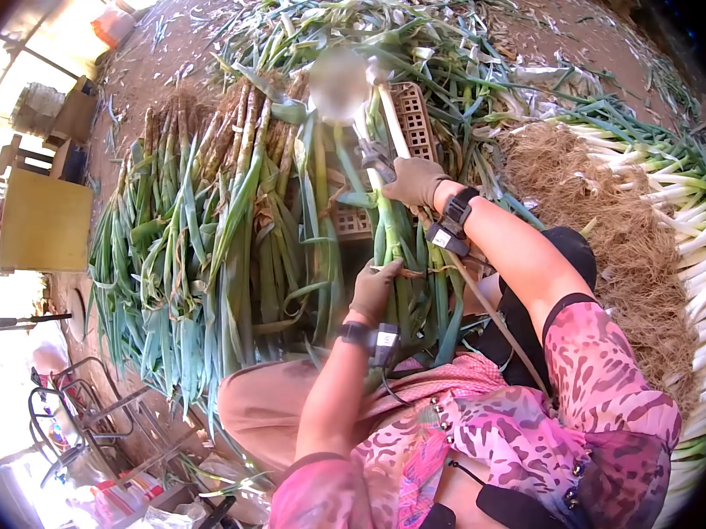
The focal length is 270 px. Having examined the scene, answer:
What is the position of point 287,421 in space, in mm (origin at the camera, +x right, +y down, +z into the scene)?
(-101, 246, 364)

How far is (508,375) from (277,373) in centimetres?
41.5

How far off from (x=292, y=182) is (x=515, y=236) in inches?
20.61

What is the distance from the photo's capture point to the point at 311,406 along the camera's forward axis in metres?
0.345

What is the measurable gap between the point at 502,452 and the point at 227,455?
127.2cm

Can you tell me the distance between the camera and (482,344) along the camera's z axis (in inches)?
18.38

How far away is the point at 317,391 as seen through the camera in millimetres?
355

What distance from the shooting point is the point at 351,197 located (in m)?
0.571

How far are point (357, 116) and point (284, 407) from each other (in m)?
0.627

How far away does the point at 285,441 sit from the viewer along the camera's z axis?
1.198 feet

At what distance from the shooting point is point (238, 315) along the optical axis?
0.500 meters

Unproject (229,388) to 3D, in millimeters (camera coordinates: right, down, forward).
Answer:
(-208, 212, 393)

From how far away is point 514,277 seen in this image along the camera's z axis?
0.993ft

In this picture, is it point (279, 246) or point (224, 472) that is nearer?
point (279, 246)

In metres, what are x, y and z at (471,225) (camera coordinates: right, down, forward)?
(0.158, -0.052, 0.337)

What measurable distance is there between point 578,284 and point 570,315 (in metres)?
0.048

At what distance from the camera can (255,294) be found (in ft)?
1.817

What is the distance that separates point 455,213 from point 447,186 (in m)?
0.046

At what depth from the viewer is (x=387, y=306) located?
47.1 centimetres
